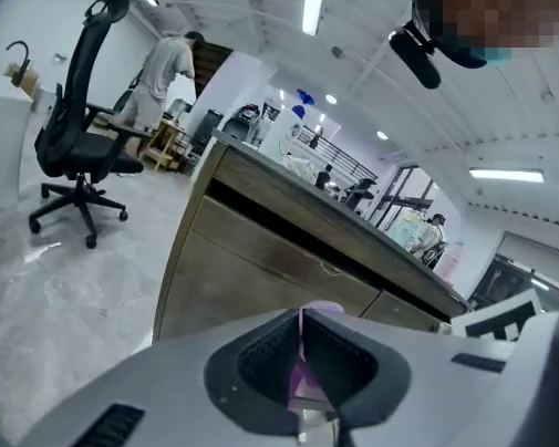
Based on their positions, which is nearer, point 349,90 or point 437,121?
point 437,121

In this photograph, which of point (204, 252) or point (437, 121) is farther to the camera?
point (437, 121)

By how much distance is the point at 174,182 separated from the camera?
2.275 metres

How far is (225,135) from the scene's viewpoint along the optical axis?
0.724 ft

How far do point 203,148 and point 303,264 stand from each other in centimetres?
354.0

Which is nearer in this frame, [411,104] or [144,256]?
[144,256]

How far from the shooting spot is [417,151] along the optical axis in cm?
258.9

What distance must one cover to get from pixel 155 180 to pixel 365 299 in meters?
2.543

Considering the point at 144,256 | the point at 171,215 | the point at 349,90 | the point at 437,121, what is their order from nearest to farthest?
the point at 144,256, the point at 171,215, the point at 437,121, the point at 349,90

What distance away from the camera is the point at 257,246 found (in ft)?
0.852

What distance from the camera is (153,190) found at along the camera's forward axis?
1641 mm

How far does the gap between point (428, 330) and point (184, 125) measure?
3115 millimetres

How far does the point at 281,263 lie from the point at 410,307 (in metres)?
0.318

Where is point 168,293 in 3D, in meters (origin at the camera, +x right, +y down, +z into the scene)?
(-0.221, 0.136, 0.285)

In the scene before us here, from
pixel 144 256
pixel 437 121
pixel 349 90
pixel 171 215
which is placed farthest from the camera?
pixel 349 90

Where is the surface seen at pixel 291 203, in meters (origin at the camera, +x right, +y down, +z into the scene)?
(0.018, -0.030, 0.241)

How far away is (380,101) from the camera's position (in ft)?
7.214

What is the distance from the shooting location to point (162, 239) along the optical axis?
1.069 meters

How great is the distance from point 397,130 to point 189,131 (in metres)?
4.148

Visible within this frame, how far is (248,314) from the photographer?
291mm

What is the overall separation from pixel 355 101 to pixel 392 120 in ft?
2.593

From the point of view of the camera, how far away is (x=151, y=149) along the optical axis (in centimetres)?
209.7

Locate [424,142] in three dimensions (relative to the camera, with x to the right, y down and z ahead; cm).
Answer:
(272.3, -160.2, 229.1)
